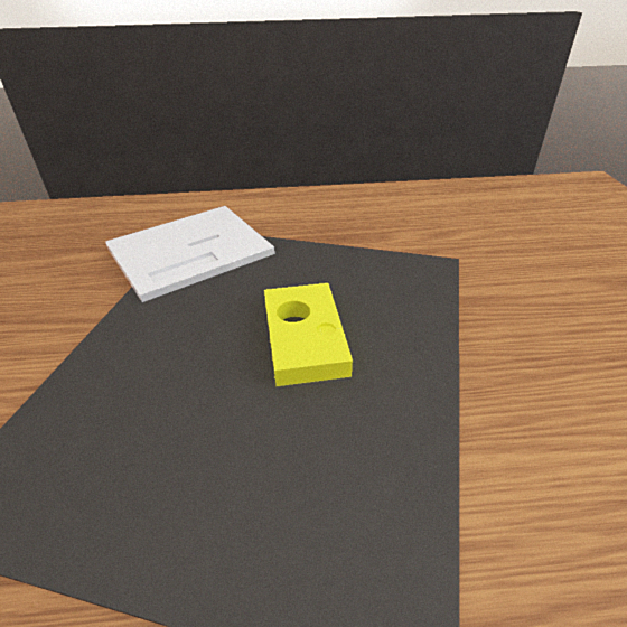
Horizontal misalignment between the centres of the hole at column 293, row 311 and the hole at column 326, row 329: 36 mm
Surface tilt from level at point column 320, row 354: 0 deg
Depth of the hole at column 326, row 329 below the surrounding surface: 3 mm
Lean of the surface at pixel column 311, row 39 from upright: 0 deg
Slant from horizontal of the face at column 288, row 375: 90 deg
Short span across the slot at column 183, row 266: 20 mm
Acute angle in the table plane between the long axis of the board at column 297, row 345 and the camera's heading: 8 deg
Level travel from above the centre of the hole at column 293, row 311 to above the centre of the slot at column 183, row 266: 145 mm
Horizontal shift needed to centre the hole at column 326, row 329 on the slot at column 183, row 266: 181 mm
